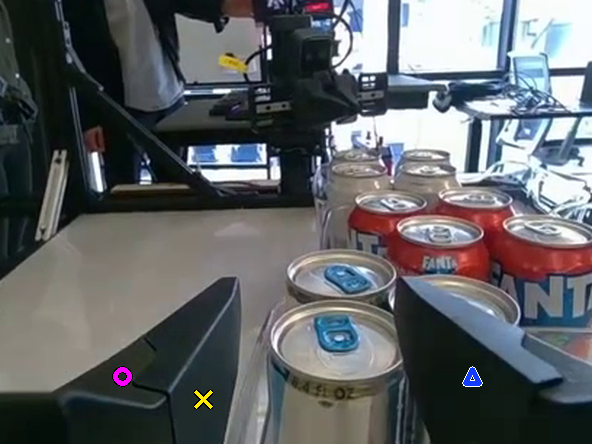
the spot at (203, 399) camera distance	7 cm
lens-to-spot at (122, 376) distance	6 cm
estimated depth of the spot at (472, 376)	7 cm
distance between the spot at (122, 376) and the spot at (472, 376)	5 cm
